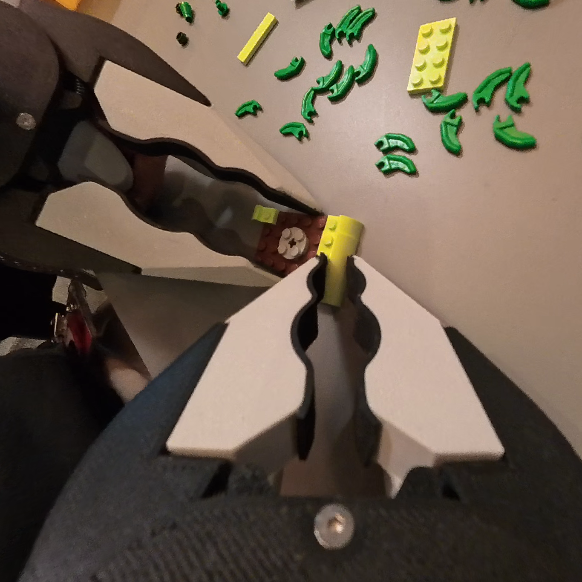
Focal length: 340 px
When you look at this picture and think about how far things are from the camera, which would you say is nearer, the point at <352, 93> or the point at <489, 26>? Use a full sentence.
Of the point at <352, 93> and the point at <489, 26>, the one in front from the camera's view is the point at <489, 26>.

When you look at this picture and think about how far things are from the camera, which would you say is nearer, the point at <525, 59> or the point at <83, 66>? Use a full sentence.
Of the point at <525, 59> and the point at <83, 66>, the one in front from the camera's view is the point at <525, 59>.

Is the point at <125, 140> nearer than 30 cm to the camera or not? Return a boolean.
True

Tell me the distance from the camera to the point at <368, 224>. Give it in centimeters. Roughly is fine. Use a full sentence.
From the viewpoint of this photo, the point at <368, 224> is 15 cm away.

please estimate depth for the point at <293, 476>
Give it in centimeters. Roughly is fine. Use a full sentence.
Seen from the camera, the point at <293, 476> lies at a depth of 16 cm.

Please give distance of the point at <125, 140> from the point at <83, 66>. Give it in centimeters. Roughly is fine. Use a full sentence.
The vector from the point at <125, 140> to the point at <83, 66> has a length of 3 cm.

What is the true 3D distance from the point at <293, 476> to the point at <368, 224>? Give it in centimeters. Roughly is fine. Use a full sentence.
The 3D distance between the point at <293, 476> and the point at <368, 224> comes to 12 cm.

